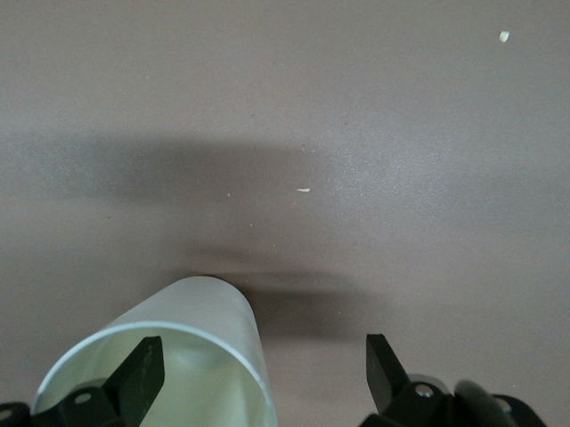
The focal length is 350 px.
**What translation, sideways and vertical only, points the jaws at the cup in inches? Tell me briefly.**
That's 1.0 inches left and 1.2 inches down.

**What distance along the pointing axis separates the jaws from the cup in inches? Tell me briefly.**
That'd be 0.5 inches.

